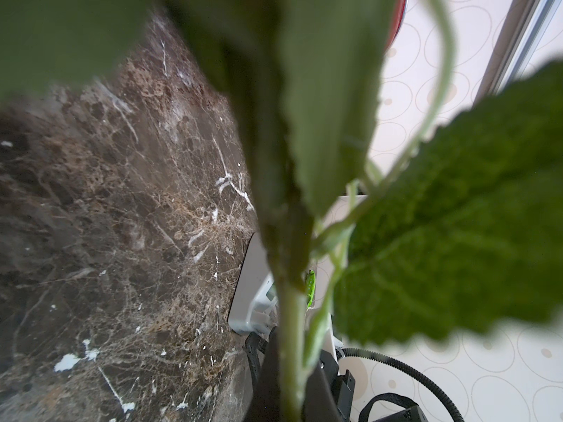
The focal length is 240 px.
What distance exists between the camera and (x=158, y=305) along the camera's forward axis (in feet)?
0.600

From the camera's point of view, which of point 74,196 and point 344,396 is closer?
point 74,196

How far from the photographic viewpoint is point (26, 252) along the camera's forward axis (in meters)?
0.114

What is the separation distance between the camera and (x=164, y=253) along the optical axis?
0.618ft

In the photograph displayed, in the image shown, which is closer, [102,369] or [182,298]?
[102,369]

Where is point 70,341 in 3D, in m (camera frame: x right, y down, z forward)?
(-0.113, 0.065, 0.129)

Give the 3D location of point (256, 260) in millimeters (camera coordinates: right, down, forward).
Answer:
(-31, 59, 300)

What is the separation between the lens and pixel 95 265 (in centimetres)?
14.2

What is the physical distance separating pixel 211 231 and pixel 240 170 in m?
0.090

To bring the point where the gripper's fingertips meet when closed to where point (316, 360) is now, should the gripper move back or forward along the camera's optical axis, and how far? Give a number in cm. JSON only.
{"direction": "back", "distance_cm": 1.7}

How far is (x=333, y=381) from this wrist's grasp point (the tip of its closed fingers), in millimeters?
207

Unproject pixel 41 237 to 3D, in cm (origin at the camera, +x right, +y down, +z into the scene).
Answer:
(-11.8, 1.2, 12.0)

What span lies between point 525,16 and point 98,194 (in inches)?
24.84

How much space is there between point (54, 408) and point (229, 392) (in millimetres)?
183

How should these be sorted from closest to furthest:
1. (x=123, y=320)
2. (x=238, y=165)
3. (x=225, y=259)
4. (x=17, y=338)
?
(x=17, y=338) < (x=123, y=320) < (x=225, y=259) < (x=238, y=165)

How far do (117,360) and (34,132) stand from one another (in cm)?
13.0

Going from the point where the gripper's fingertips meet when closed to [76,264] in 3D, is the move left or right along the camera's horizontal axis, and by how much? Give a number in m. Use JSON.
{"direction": "left", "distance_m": 0.115}

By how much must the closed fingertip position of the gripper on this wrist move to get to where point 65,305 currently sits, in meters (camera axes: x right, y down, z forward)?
(-0.117, -0.004, 0.032)

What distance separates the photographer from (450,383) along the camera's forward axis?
56.0 cm

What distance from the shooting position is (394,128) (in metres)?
0.628

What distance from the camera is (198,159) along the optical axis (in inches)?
8.98

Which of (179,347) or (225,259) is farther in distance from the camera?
(225,259)

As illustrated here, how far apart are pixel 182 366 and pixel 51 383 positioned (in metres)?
0.098

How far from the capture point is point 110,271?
0.491 feet

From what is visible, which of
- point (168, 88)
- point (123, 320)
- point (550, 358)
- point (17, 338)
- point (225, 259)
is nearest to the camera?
point (17, 338)

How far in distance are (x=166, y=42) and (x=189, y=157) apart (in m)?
0.086

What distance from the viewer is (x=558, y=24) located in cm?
38.3
